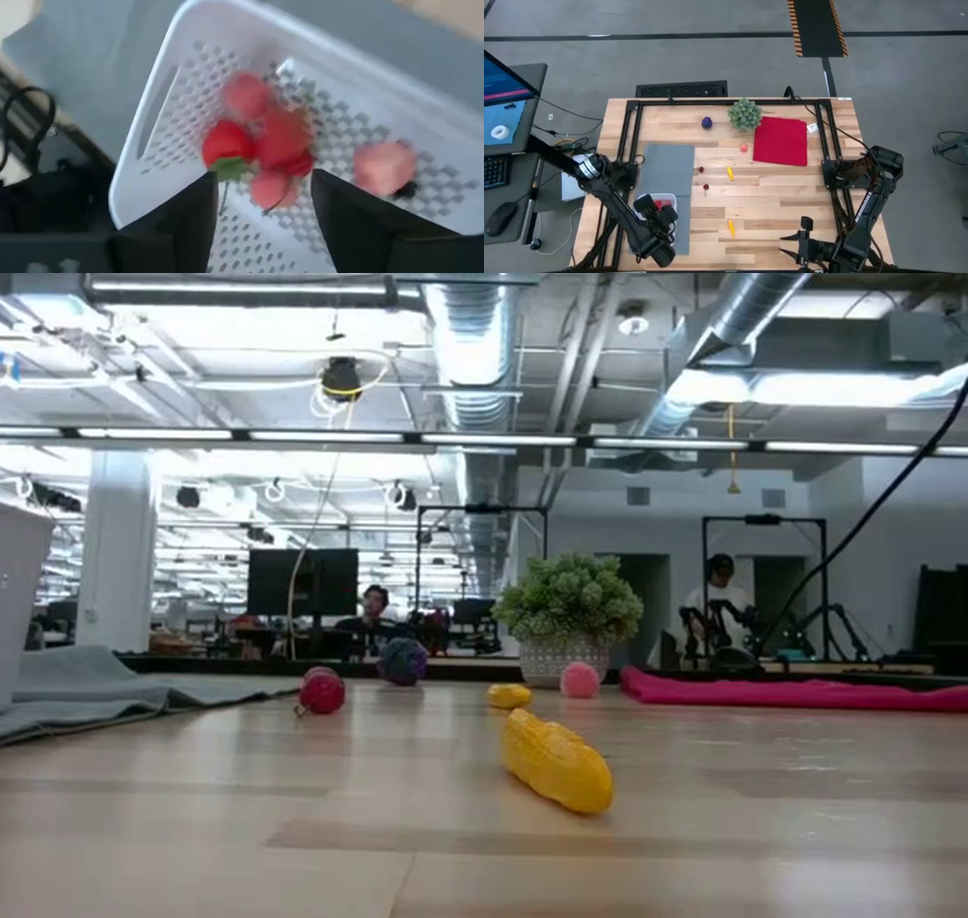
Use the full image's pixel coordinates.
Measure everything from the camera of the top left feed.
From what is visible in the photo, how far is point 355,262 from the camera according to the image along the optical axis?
7.4 centimetres

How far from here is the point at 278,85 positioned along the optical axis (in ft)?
0.625

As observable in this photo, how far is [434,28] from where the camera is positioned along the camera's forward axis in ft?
0.498

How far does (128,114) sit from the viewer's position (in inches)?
10.05

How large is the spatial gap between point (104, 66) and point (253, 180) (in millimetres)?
191

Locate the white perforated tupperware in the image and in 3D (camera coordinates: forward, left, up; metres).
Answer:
(317,142), at (0.188, -0.054, -0.004)

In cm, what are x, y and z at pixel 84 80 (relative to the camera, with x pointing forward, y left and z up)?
(27.2, 16.6, 5.9)

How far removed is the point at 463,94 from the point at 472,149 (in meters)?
0.032

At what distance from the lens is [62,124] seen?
0.953 ft

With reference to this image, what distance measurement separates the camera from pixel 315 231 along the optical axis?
200mm

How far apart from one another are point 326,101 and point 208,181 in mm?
119

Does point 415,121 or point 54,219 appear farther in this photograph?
point 54,219

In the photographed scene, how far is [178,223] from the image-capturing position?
0.063m

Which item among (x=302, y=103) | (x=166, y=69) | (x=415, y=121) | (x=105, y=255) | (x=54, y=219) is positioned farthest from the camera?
(x=54, y=219)

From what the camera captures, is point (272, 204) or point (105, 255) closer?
point (105, 255)

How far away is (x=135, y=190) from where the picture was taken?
0.527 ft

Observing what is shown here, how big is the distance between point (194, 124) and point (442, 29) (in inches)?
6.22

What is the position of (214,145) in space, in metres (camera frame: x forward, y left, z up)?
(0.184, 0.019, -0.006)
